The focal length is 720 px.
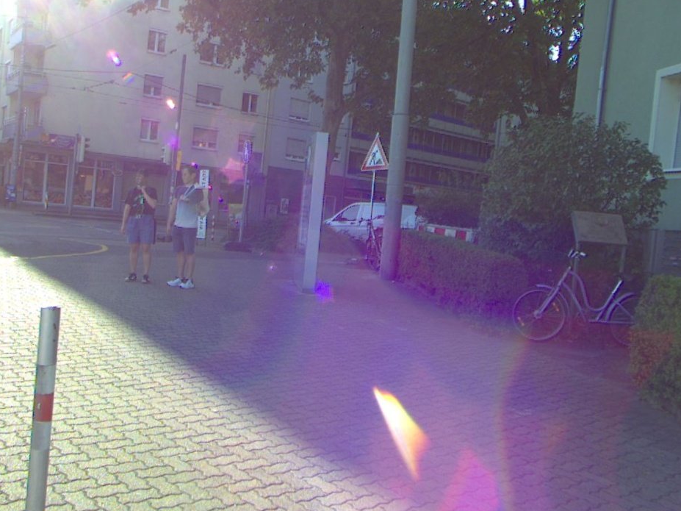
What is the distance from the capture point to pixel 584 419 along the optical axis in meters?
5.75

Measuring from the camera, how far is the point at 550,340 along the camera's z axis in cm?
908

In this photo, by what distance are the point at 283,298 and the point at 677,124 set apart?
7.00 meters

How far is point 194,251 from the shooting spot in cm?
1037

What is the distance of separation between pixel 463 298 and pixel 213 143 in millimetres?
40138

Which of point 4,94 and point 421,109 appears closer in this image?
point 421,109

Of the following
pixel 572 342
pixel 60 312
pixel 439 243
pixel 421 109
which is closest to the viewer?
pixel 60 312

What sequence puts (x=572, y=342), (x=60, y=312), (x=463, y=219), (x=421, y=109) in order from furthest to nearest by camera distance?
(x=421, y=109) > (x=463, y=219) > (x=572, y=342) > (x=60, y=312)

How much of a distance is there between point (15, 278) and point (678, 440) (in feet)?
26.6

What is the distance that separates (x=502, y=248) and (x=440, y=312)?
1256 millimetres

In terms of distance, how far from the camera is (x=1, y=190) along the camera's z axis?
134 feet

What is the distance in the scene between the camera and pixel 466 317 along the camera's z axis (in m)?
9.72

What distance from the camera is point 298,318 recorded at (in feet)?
29.1

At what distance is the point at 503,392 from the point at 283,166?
46.0 metres

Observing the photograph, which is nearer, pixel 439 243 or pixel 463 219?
pixel 439 243

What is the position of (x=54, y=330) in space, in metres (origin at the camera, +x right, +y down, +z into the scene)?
(-2.78, 0.70, 6.76)

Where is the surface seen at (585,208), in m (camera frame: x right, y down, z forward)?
(3.06, -0.58, 9.70)

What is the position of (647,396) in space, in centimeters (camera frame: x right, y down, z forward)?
(254, 114, 650)

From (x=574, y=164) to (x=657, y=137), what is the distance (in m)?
3.51

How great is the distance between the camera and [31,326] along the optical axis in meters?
6.77

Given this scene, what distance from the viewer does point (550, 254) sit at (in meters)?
9.29

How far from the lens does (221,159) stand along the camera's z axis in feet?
158

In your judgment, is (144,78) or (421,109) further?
(144,78)
